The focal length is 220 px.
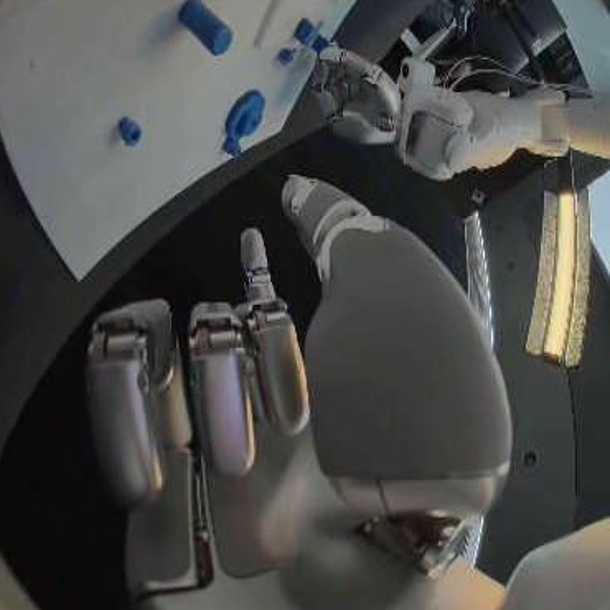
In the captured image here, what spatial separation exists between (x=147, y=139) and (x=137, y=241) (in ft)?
0.498

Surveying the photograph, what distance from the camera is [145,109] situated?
113mm

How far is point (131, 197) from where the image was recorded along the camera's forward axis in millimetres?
170

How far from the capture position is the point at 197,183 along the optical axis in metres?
0.291

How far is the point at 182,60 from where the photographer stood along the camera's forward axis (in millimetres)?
105

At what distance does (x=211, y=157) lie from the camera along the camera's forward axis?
10.18 inches

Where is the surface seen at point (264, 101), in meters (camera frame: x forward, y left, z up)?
(0.235, 0.055, 0.210)

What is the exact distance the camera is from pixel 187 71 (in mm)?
119

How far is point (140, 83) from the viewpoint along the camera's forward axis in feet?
0.298

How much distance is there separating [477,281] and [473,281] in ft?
0.109

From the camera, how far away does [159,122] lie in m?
0.136

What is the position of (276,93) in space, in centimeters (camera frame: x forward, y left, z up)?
(26.1, 4.5, 24.5)

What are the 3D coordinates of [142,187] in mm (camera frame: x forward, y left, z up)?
(177, 167, 92)

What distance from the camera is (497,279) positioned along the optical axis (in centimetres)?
154.0

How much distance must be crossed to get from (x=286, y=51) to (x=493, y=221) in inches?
106.21
